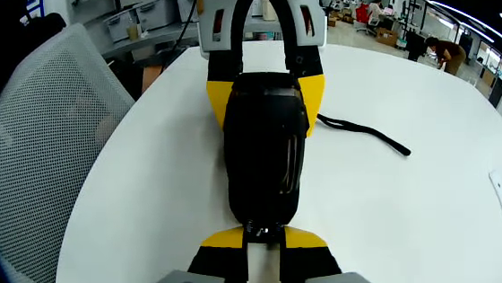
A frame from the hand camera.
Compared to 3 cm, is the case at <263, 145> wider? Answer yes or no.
yes
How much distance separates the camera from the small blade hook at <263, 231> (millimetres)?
around 106 mm
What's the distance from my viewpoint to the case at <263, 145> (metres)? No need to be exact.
around 0.09 m
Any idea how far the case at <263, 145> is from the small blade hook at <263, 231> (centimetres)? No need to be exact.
around 5 cm
